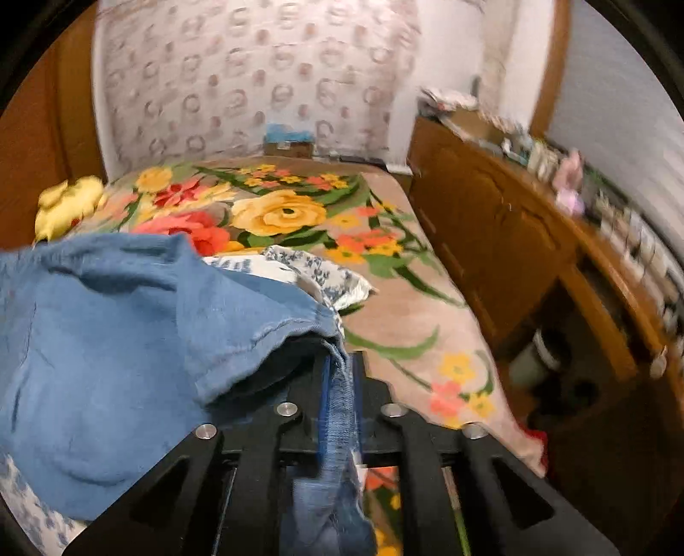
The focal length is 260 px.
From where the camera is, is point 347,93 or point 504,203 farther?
point 347,93

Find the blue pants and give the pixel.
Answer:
(128, 334)

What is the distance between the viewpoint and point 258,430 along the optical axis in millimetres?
70

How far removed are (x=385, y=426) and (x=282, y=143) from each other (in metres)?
1.793

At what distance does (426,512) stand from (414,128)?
2.084 m

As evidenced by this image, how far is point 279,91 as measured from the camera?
136.4 cm

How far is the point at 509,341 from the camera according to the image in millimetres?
1053

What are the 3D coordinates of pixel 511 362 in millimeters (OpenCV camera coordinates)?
(857, 345, 1120)

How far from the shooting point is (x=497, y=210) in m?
1.009

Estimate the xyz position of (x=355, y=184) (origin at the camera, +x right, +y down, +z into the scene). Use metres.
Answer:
(0.069, -0.485, 1.133)

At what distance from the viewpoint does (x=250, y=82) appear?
4.191 feet

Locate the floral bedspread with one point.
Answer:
(385,265)

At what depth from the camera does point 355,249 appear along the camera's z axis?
2.533ft

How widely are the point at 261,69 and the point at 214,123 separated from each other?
49.1 cm

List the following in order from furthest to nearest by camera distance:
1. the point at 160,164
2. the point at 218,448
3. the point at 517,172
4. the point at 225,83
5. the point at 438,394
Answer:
the point at 160,164, the point at 225,83, the point at 517,172, the point at 438,394, the point at 218,448

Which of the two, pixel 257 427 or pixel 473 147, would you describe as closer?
pixel 257 427

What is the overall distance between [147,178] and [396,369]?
1.423 meters

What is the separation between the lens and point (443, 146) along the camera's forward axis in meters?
1.336

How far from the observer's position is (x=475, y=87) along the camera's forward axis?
1.240 m
